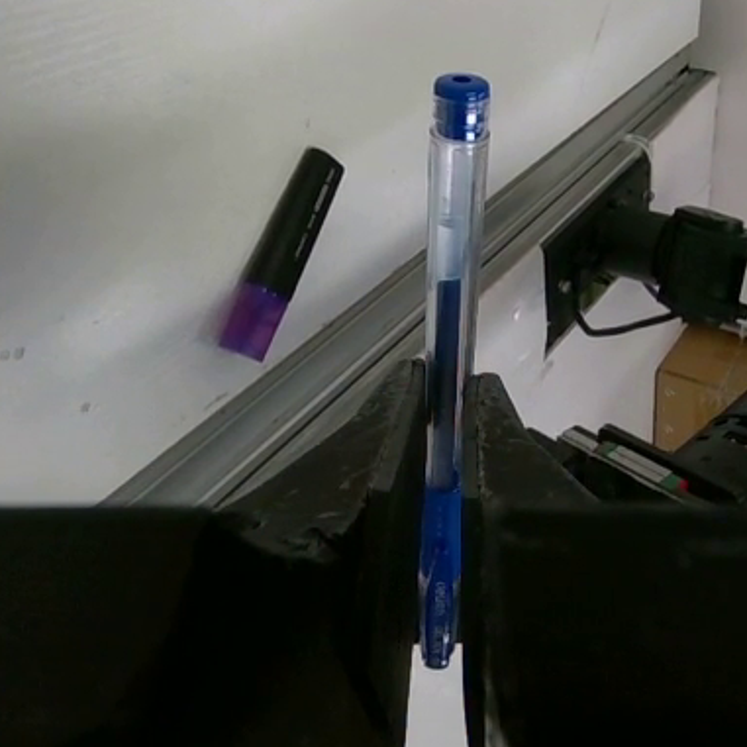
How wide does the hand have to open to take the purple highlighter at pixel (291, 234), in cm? Approximately 2.3 centimeters.
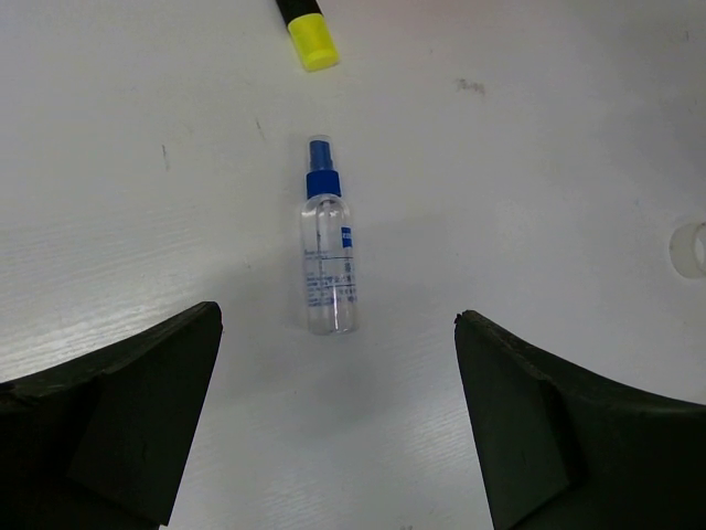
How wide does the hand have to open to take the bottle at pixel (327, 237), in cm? Approximately 3.3 centimeters.
